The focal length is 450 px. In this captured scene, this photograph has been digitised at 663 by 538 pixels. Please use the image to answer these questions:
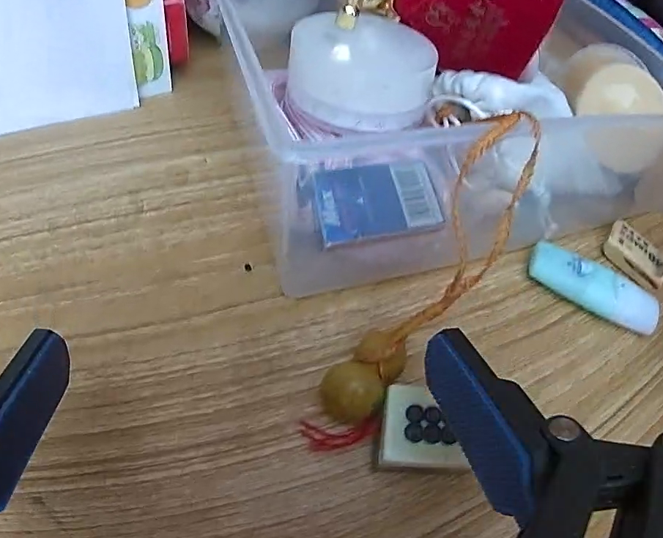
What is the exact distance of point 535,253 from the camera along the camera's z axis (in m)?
0.183

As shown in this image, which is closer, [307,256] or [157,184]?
[307,256]

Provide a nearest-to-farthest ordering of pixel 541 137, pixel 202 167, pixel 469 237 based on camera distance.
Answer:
1. pixel 541 137
2. pixel 469 237
3. pixel 202 167

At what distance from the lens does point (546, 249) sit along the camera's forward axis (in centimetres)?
18.2

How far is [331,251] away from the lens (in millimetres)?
146

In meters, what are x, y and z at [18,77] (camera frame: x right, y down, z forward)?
(-0.160, -0.097, 0.176)

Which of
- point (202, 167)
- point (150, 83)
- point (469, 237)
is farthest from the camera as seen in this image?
point (150, 83)

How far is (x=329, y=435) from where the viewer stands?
0.447 ft

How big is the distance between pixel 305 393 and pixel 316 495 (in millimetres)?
35

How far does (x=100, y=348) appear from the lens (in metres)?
0.139

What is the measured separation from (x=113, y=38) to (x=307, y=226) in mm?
154

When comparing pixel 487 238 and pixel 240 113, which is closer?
pixel 487 238

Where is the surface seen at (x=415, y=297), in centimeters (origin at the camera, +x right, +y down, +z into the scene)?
(3.3, 1.1, 17.3)

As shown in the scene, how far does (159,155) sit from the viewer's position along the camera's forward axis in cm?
20.0

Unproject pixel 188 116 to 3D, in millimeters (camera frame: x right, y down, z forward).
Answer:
(-75, -82, 222)

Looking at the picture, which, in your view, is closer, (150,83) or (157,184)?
(157,184)

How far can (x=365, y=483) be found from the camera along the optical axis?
0.129 m

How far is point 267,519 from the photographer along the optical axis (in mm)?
117

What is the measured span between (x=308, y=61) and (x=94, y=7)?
11.4cm

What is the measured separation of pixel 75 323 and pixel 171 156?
0.318ft

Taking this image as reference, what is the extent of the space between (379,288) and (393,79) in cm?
8.0

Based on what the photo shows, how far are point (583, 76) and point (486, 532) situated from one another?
0.205 metres

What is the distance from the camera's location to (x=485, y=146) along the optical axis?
0.384 feet
